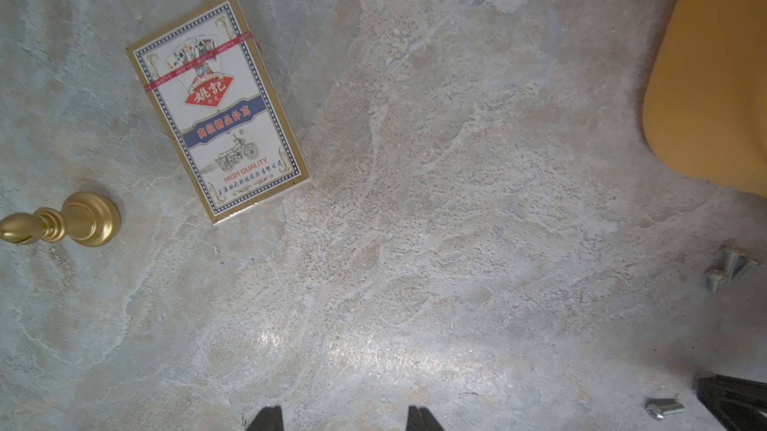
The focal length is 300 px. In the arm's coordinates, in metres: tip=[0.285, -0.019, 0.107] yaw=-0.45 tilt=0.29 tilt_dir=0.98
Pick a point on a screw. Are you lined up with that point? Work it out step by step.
Screw: pixel (659, 410)
Going straight down, the gripper lands at: (343, 300)
Error right in the image ≈ 0.214 m
Error up in the image ≈ -0.075 m
Image right, in the arm's axes = (cos(yaw), sin(yaw)) = (cos(-0.45), sin(-0.45)) = (0.900, -0.435)
Image up, in the arm's axes = (-sin(yaw), cos(yaw)) = (0.435, 0.900)
Move = error right * image right + error up * image up = 0.214 * (0.900, -0.435) + (-0.075) * (0.435, 0.900) = (0.160, -0.161) m
Target = tip + move = (0.285, -0.019) + (0.160, -0.161) = (0.445, -0.180) m
Length of the move = sqrt(0.160^2 + (-0.161)^2) = 0.227 m
Lined up (within 0.02 m)? 0.227 >= 0.02, so no
